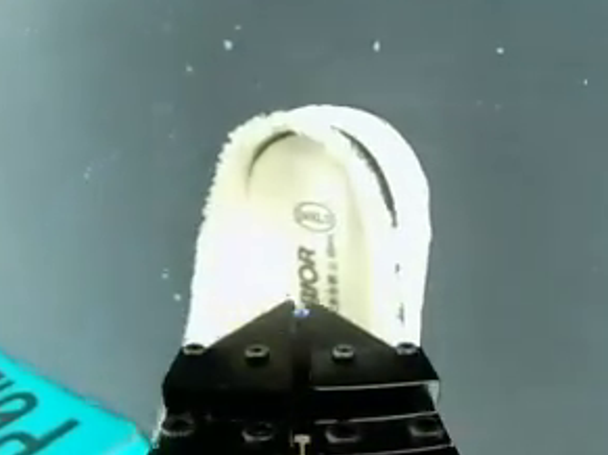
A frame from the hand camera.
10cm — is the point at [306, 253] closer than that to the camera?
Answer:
No.
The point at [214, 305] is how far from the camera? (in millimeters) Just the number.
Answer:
148
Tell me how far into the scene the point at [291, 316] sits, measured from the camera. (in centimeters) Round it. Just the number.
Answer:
11
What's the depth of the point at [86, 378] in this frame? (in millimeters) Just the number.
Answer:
335
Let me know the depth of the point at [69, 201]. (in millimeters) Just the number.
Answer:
273
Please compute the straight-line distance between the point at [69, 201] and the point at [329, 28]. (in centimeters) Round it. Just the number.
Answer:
21
